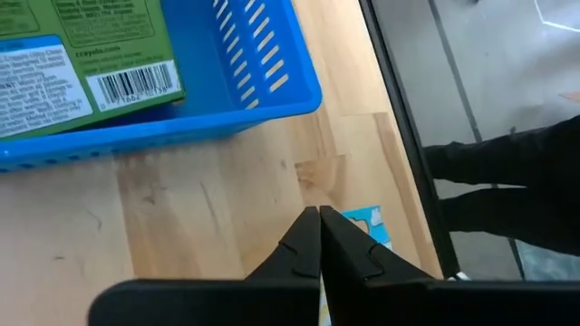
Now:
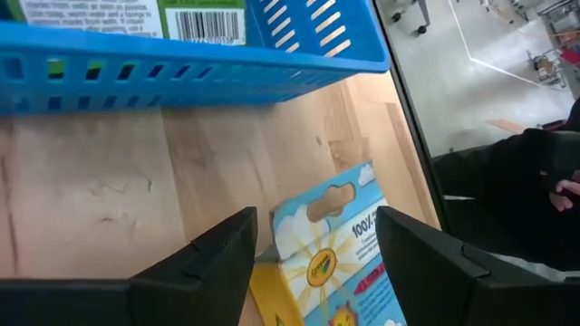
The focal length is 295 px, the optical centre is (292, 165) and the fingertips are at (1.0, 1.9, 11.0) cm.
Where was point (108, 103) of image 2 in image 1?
[51, 162]
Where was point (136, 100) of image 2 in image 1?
[77, 157]
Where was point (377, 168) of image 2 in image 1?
[355, 188]
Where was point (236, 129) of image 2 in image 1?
[190, 162]
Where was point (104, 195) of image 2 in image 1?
[57, 236]
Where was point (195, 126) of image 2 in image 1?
[146, 164]
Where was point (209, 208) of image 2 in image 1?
[158, 242]
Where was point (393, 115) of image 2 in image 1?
[381, 125]
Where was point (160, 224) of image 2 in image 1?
[109, 258]
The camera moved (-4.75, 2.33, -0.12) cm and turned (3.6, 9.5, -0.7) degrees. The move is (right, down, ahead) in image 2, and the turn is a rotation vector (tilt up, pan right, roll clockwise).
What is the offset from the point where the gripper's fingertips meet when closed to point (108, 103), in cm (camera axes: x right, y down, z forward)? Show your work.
Same point in image 1: (51, 162)
Lens distortion: small
Without the rotation = (51, 162) rotated by (-3.6, -9.5, 0.7) degrees = (-45, 178)
Disparity in x = -45 - 108 = -153 px
Pixels from centre = -45 - 292 = -337 px
Depth = (focal length * move right - pixels from centre * move ahead) / disparity = (295 * (-4.75) - (-337) * (-0.12)) / (-153) = (-1401.25 - 40.44) / (-153) = -1441.69 / (-153) = 9.4 cm
Right of the camera = (x - centre x) * depth / focal length = (108 - 292) * 9.4 / 295 = -5.9 cm
Down from the camera = (y - centre y) * depth / focal length = (103 - 165) * 9.4 / 295 = -2.0 cm
From the fingertips = (right, down, depth) - fingertips = (-5.9, -2.0, 9.4) - (1.0, 1.9, 11.0) = (-6.9, -3.9, -1.6) cm
Would closing now pinch that exact spot? no
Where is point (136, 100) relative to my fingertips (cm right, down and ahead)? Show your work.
Same point in image 1: (77, 157)
Lens distortion: small
Without the rotation = (77, 157) rotated by (-3.6, -9.5, 0.7) degrees = (-9, 172)
Disparity in x = -9 - 136 = -145 px
Pixels from centre = -9 - 292 = -301 px
Depth = (focal length * move right - pixels from centre * move ahead) / disparity = (295 * (-4.75) - (-301) * (-0.12)) / (-145) = (-1401.25 - 36.12) / (-145) = -1437.37 / (-145) = 9.9 cm
Right of the camera = (x - centre x) * depth / focal length = (136 - 292) * 9.9 / 295 = -5.2 cm
Down from the camera = (y - centre y) * depth / focal length = (100 - 165) * 9.9 / 295 = -2.2 cm
From the fingertips = (right, down, depth) - fingertips = (-5.2, -2.2, 9.9) - (1.0, 1.9, 11.0) = (-6.2, -4.1, -1.1) cm
Would closing now pinch that exact spot? no
